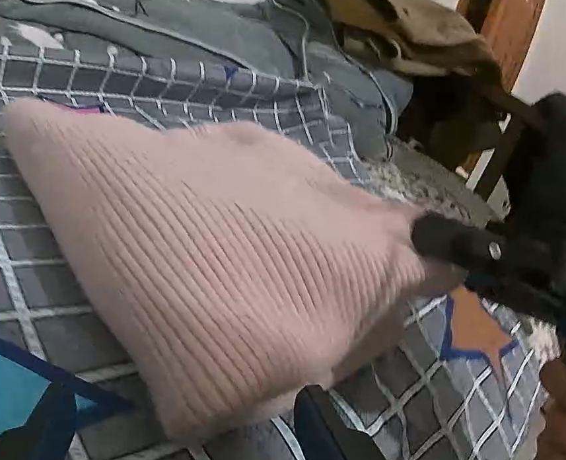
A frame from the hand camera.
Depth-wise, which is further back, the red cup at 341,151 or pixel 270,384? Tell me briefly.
I don't see a red cup.
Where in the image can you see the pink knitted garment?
225,263
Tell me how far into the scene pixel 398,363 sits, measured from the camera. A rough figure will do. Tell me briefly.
Its depth is about 246 millimetres.
